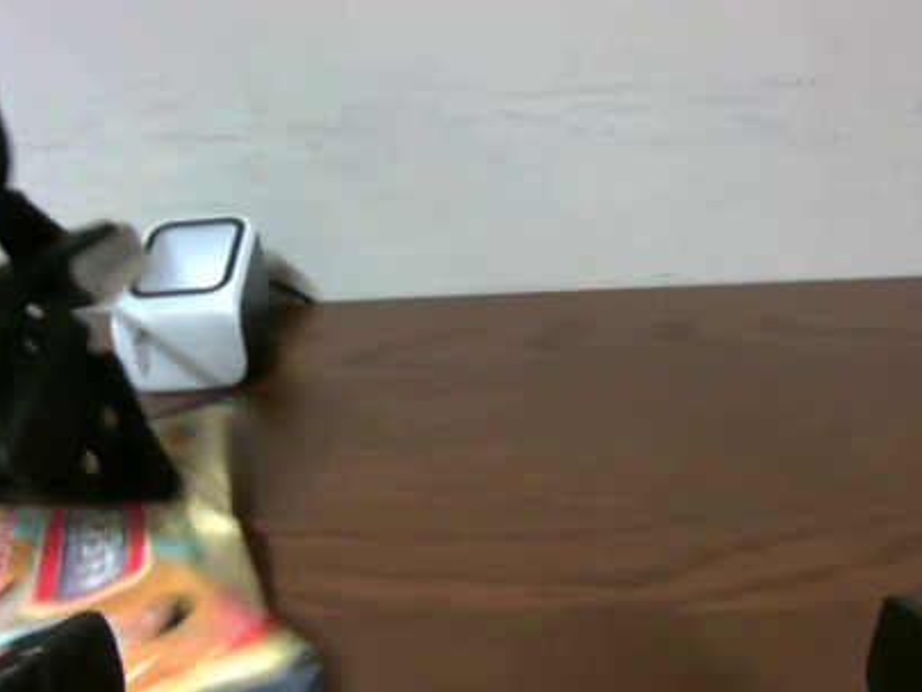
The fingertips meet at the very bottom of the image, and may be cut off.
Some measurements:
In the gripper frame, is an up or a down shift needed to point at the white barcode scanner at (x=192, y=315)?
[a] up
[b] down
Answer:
[b]
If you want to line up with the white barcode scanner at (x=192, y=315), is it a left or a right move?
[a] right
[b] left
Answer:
[b]
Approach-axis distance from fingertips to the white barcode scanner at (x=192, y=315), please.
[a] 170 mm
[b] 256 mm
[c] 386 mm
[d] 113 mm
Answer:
[c]
